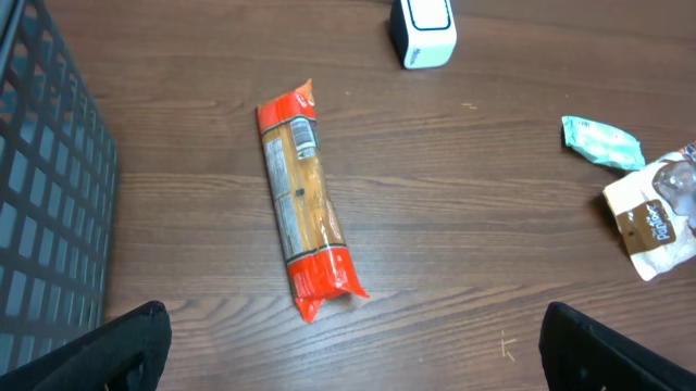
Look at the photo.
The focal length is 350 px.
Q1. Would you mind estimating how wide the teal packet is, in meters? Use a full sentence.
A1. The breadth of the teal packet is about 0.069 m.

Q2. What's the physical length of the teal packet, in meters? Use a full sentence.
A2. In real life, the teal packet is about 0.127 m long.

